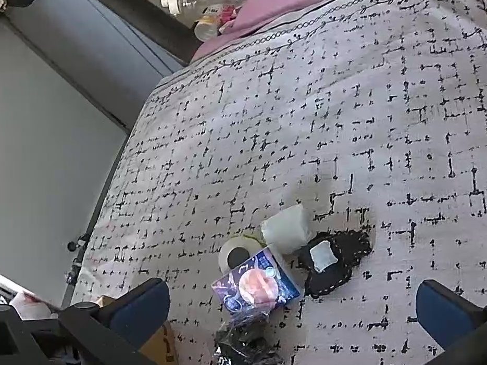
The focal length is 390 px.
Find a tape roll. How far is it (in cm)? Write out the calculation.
Position in the image: (240, 248)
Endpoints: (218, 262), (254, 239)
Apparent span = √((254 - 218)² + (262 - 239)²) = 43 px
True span ≈ 4.4 cm
Distance from the camera = focal length × true span / apparent span = 390 × 4.4 / 43 = 39.9 cm
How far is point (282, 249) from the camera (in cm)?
35.8
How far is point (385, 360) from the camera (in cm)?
26.7
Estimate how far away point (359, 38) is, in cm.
50.0
